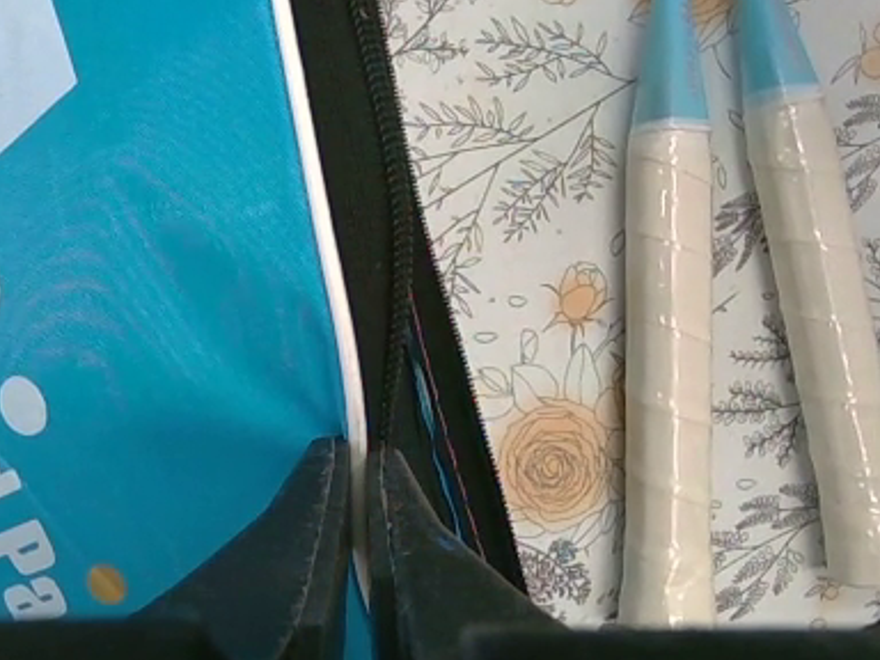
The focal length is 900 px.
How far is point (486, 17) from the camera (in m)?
0.286
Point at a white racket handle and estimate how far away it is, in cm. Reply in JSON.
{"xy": [871, 537], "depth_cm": 28.5}
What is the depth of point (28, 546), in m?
0.190
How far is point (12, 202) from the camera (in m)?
0.175
